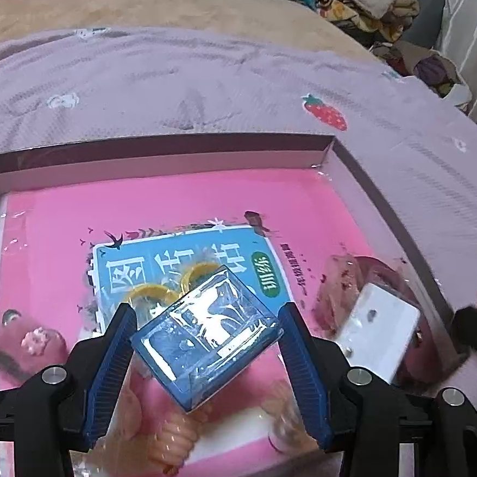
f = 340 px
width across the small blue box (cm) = 4.1
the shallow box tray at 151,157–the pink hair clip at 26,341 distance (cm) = 16.7
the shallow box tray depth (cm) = 25.5
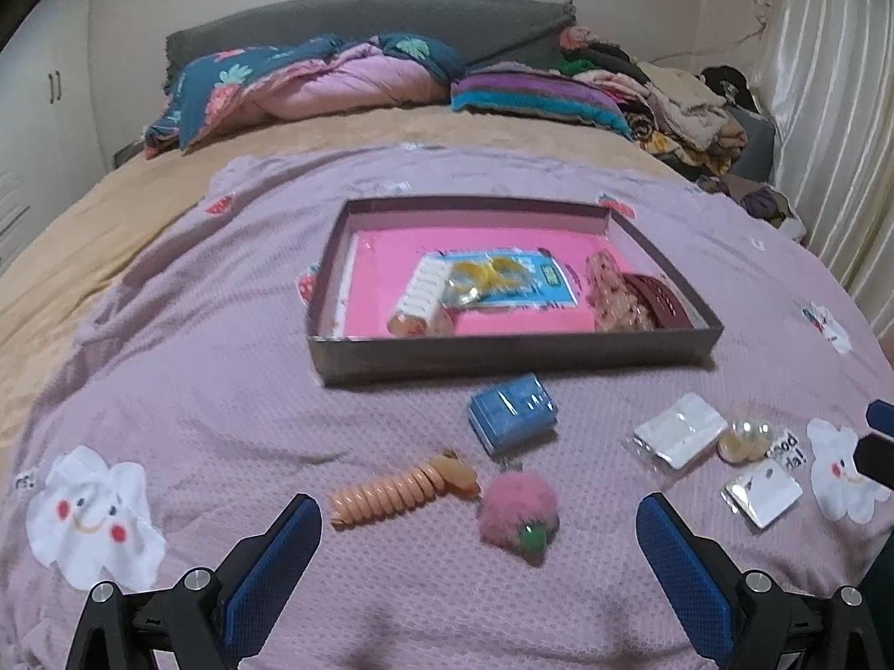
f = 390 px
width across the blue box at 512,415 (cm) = 4.6
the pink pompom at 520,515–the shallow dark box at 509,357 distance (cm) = 10.7
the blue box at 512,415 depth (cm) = 21.1
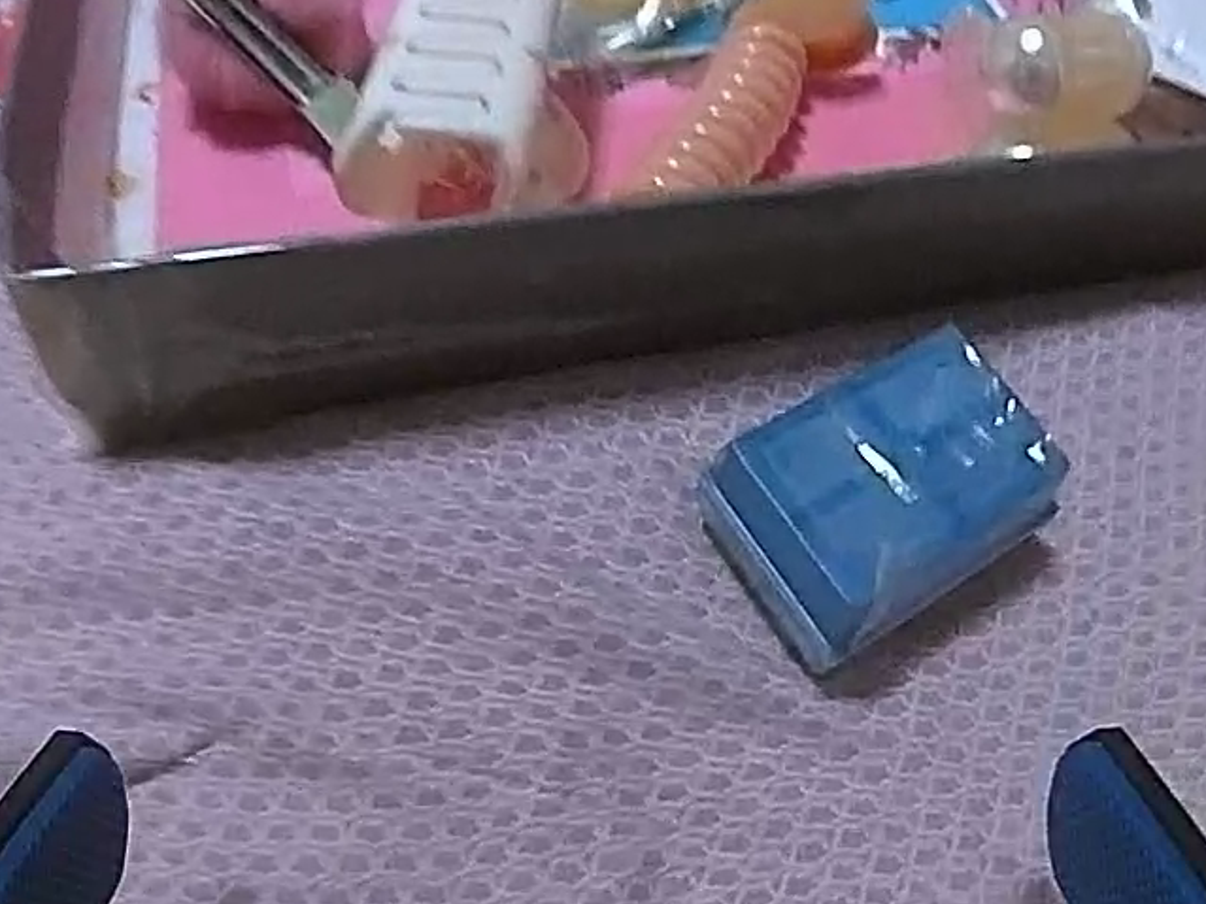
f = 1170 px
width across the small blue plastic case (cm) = 3.3
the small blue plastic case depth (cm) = 14.8
